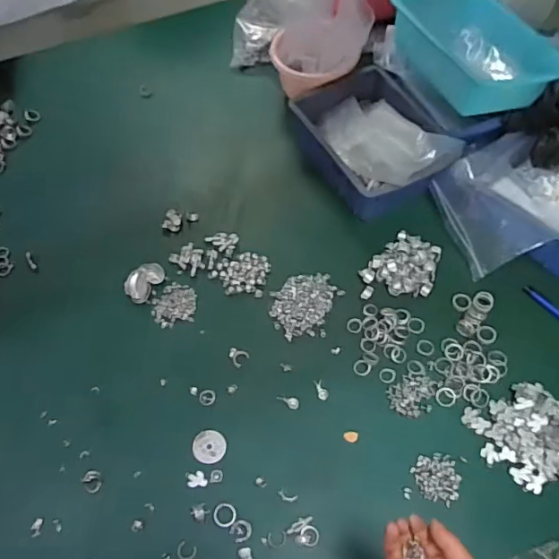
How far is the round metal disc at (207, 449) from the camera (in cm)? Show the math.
Edge pixels: (191, 447), (227, 447)
Physical span ≈ 4.6 cm
Apparent span = 227 - 191 = 36 px
Focal length ≈ 500 px
Distance from the camera = focal length × physical span / apparent span = 500 × 4.6 / 36 = 63.9 cm
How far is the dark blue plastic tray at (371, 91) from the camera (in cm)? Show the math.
Edge pixels: (320, 88), (420, 195)
Physical span ≈ 23.6 cm
Apparent span = √((420 - 320)² + (195 - 88)²) = 146 px
Distance from the camera = focal length × physical span / apparent span = 500 × 23.6 / 146 = 80.8 cm
